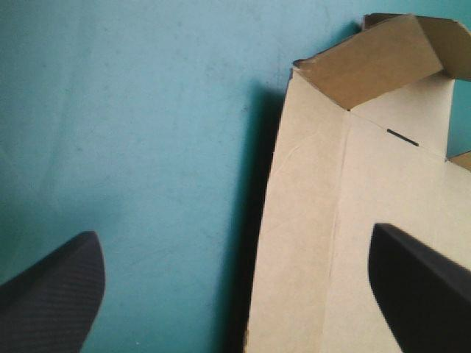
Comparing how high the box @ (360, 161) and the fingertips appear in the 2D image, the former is higher.
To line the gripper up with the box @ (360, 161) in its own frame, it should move 12 centimeters to the right and 6 centimeters down.
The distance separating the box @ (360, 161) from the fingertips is 27 centimeters.
